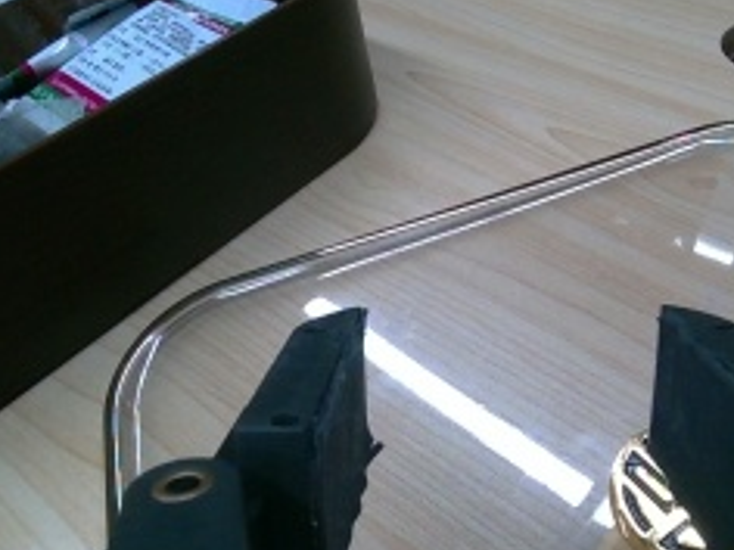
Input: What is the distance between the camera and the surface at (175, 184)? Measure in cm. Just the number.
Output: 21.9
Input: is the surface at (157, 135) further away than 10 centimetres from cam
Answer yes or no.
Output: yes
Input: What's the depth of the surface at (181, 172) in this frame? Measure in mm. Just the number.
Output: 219
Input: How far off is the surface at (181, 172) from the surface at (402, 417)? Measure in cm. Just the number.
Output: 10.3
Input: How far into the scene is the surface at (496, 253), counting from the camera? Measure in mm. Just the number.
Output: 219
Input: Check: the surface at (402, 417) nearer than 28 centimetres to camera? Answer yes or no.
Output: yes
